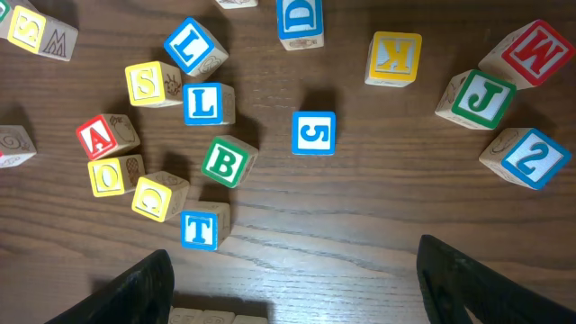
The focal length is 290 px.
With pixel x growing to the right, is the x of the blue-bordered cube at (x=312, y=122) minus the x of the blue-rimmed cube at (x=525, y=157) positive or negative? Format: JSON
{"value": "negative"}
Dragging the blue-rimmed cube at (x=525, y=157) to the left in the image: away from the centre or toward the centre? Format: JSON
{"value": "toward the centre"}
